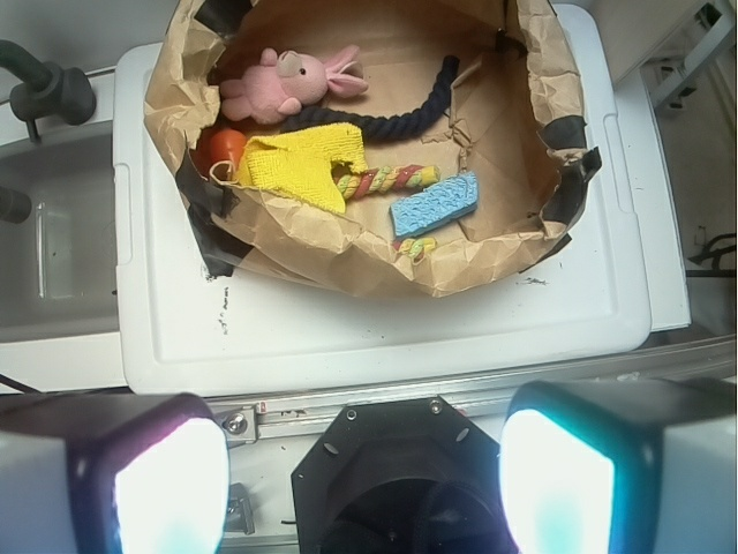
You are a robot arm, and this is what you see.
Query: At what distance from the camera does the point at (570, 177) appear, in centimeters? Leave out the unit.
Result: 18.0
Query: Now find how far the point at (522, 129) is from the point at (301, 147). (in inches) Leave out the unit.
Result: 6.6
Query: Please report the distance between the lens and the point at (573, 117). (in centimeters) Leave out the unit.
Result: 19.1
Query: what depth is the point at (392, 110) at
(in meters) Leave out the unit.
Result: 0.295
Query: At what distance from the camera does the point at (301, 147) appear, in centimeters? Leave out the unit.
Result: 25.6
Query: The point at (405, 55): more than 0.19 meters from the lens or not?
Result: yes
